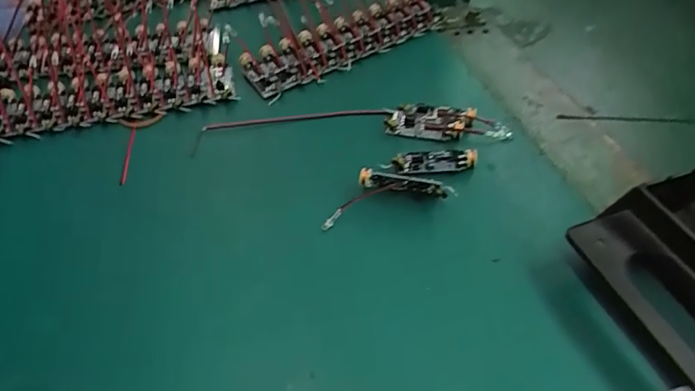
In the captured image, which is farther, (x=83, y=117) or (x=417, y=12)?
(x=417, y=12)

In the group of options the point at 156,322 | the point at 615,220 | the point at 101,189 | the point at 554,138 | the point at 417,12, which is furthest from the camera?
the point at 156,322

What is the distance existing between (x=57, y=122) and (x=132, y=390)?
0.290 meters

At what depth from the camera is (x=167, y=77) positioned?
356mm

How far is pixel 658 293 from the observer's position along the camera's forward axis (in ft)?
0.725

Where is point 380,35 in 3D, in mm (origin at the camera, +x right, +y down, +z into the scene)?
(24, -118, 384)

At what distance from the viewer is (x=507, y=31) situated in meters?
0.421

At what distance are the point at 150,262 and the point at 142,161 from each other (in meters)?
0.116

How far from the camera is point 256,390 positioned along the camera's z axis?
0.511 meters

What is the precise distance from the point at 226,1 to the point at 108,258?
0.227 meters

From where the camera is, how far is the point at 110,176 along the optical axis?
345mm

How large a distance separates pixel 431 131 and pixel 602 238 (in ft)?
0.376

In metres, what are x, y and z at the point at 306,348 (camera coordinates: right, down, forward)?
(-0.039, 0.143, 0.486)

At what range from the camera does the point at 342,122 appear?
13.00 inches

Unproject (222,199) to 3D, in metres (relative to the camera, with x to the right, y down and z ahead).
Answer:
(-0.088, 0.003, 0.369)

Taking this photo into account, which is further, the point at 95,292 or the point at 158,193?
the point at 95,292

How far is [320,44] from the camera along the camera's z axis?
376 mm

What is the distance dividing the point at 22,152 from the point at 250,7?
7.97 inches

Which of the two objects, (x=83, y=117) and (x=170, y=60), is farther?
(x=170, y=60)

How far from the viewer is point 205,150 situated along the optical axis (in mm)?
327

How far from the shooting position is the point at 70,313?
44.8 centimetres

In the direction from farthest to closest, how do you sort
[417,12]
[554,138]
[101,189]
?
[417,12] > [101,189] > [554,138]

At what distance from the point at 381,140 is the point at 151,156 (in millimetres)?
149
